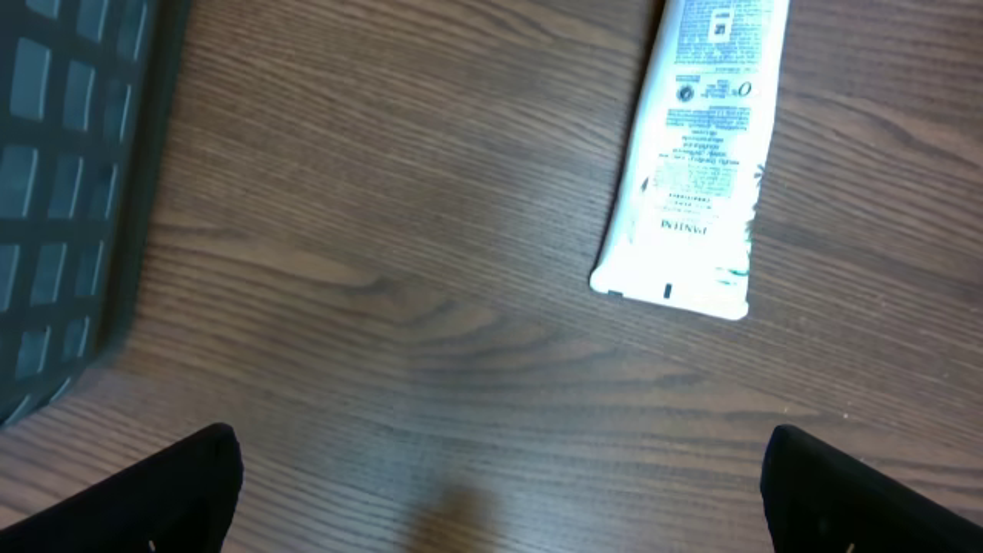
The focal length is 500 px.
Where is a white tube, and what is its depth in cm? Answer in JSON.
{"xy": [673, 263], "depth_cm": 23.9}
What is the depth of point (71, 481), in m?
0.285
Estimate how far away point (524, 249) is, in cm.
26.8
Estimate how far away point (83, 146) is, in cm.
21.0
